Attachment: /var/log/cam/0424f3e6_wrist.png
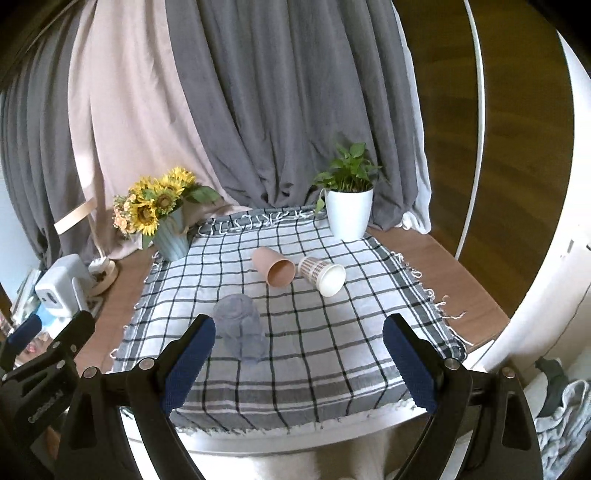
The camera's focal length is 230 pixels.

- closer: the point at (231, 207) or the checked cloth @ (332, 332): the checked cloth @ (332, 332)
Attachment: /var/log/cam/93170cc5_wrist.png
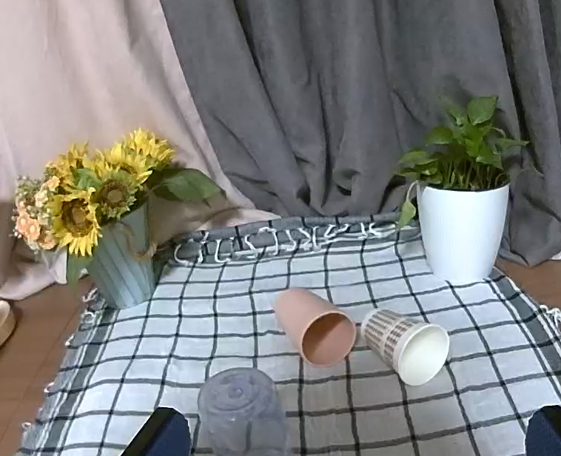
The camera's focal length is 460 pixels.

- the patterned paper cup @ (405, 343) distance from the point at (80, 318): 570 mm
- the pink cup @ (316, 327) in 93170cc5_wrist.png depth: 566 mm
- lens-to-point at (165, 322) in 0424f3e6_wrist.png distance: 450 mm
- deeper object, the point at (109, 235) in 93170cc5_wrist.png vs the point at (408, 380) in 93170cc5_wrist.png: the point at (109, 235) in 93170cc5_wrist.png
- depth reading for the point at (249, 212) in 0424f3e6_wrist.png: 785 mm
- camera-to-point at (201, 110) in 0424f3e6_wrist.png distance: 555 mm
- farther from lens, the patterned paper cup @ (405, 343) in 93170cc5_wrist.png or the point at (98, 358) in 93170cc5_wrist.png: the point at (98, 358) in 93170cc5_wrist.png
